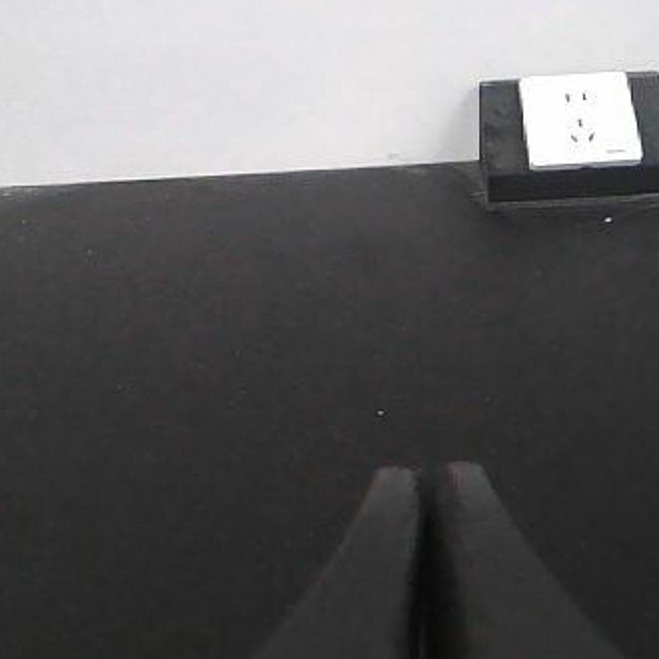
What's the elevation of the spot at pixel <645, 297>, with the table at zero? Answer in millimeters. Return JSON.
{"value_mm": 0}
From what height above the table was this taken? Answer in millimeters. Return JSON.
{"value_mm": 305}
